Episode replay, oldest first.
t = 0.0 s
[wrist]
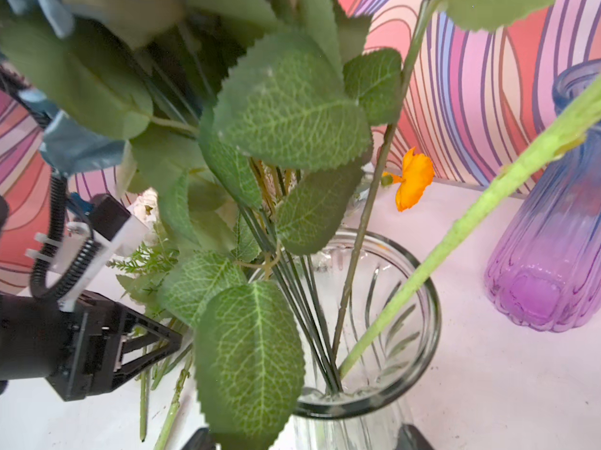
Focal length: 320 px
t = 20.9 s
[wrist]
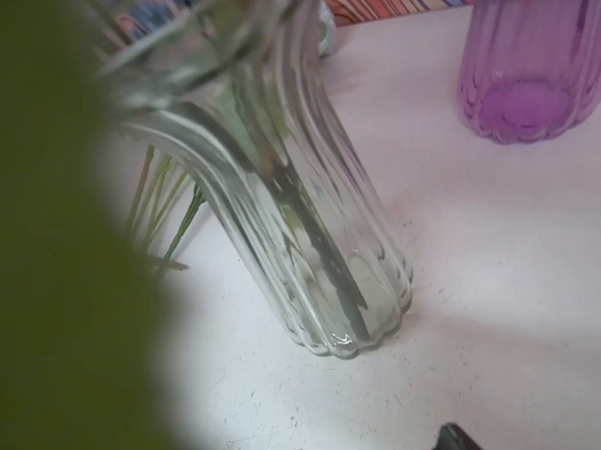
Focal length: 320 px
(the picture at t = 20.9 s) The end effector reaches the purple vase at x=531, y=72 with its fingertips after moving 160 millimeters right, 96 millimeters up and 190 millimeters forward.
